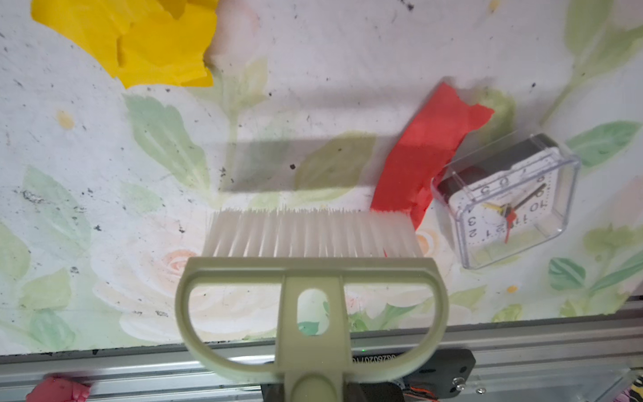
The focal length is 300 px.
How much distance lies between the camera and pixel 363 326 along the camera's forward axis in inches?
9.77

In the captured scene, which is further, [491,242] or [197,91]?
[491,242]

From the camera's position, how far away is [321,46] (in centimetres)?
13.9

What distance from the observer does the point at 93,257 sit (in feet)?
0.597

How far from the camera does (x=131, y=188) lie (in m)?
0.162

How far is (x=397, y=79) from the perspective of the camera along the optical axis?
0.489 feet

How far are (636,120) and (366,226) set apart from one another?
0.159 m

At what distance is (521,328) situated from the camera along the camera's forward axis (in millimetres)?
265

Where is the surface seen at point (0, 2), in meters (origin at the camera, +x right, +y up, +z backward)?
(-0.125, 0.072, -0.120)

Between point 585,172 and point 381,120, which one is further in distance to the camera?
point 585,172

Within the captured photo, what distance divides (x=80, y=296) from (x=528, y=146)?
11.17 inches

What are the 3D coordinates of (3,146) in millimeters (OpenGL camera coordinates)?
(-156, 25, -145)

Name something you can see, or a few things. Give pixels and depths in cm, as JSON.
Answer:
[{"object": "clock", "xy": [509, 205], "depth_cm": 15.7}]

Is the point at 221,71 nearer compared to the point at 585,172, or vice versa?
the point at 221,71

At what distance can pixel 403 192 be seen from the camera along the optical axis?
0.168 metres

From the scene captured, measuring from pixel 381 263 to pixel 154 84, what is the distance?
12.7 cm

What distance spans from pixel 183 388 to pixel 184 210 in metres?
0.188

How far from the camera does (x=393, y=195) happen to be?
169 millimetres
